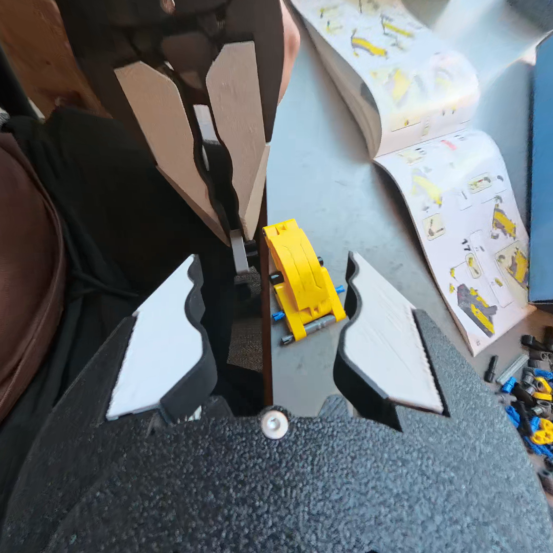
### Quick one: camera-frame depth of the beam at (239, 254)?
approx. 15.0 centimeters

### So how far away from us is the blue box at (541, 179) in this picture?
approx. 22.8 centimeters

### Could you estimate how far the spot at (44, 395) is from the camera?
approx. 17.8 centimeters

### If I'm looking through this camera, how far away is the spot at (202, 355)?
approx. 7.1 centimeters

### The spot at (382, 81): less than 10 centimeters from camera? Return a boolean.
false

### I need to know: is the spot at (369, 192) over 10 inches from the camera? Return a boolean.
false

